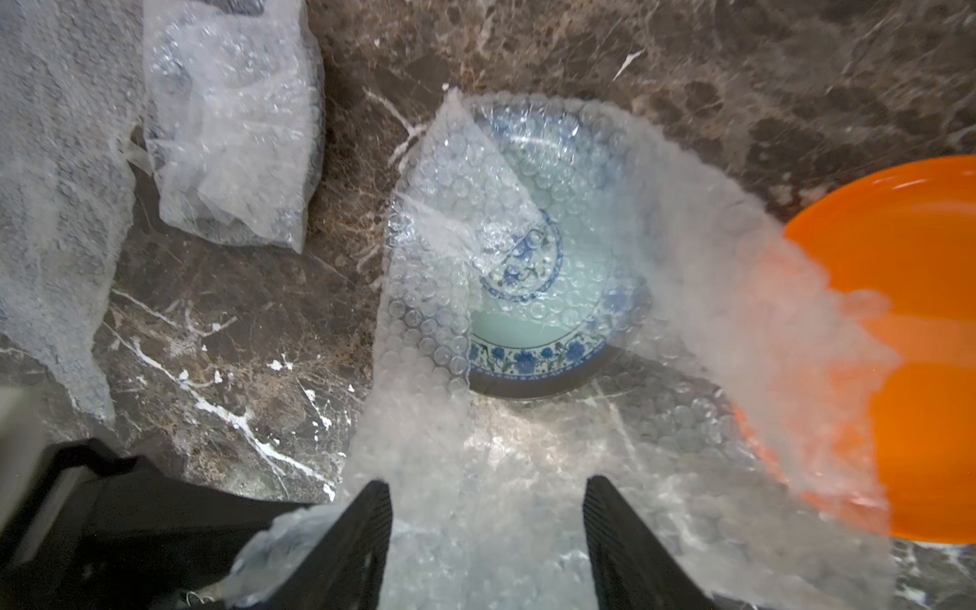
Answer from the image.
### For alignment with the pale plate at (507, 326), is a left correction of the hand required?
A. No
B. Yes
A

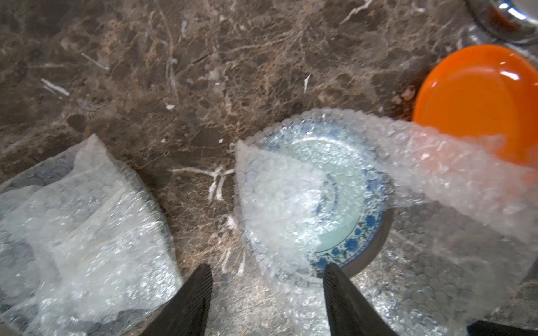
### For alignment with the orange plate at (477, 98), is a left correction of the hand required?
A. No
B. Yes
A

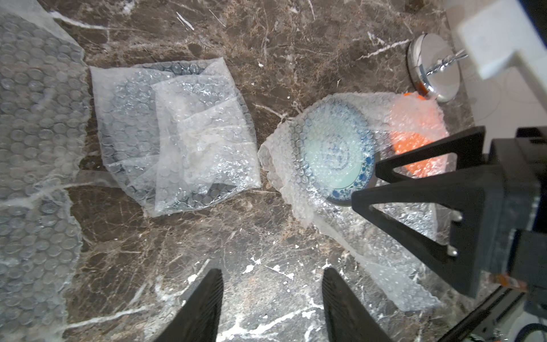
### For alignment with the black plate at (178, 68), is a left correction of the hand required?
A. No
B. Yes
B

